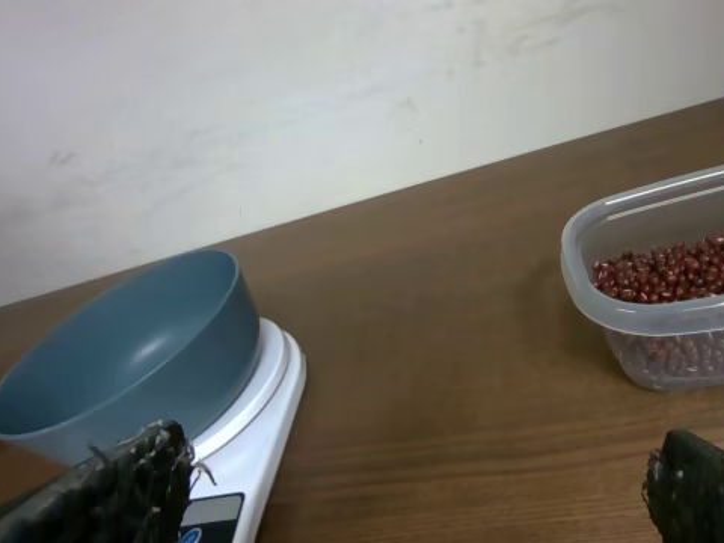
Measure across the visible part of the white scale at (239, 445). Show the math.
Real span: about 4.6 cm
Edges: (210, 427), (282, 450)
Span in the image = sqrt((282 - 210)^2 + (450 - 427)^2) = 76 px
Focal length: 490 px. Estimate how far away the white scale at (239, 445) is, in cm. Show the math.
Distance = focal length * real span / span in the image = 490 * 4.6 / 76 = 29.7 cm
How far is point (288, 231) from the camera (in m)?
0.640
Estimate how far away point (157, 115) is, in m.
0.599
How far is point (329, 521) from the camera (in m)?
0.272
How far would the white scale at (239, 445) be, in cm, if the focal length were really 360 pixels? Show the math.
Distance = focal length * real span / span in the image = 360 * 4.6 / 76 = 21.8 cm
